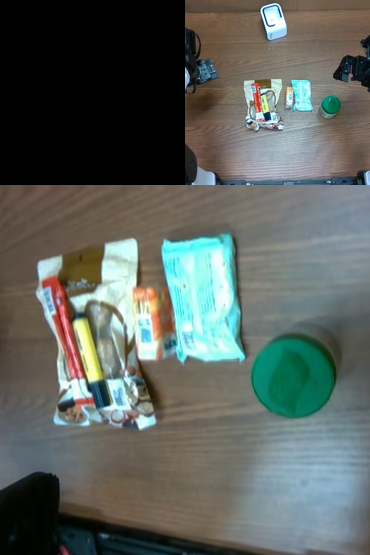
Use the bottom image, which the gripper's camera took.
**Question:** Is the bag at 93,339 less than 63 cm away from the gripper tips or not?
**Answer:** Yes.

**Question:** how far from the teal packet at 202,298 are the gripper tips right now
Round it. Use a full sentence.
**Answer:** The teal packet at 202,298 sits 26 cm from the gripper's fingertips.

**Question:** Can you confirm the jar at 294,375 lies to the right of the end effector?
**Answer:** Yes.

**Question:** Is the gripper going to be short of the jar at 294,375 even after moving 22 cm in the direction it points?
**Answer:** No.

